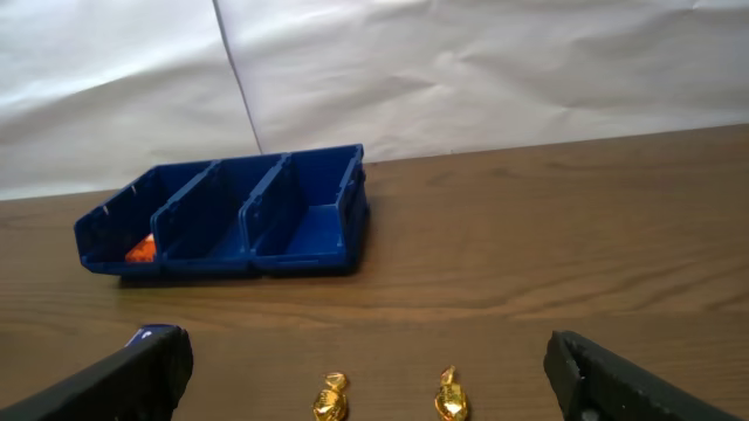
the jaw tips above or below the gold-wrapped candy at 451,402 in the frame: above
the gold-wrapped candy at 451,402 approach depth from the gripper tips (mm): 83
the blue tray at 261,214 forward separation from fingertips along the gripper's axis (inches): 10.6
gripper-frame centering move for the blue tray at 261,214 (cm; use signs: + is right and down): [-11.9, +11.2]
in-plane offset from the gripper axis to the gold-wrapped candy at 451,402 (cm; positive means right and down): [+4.8, +14.5]
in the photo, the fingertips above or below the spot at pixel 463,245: below
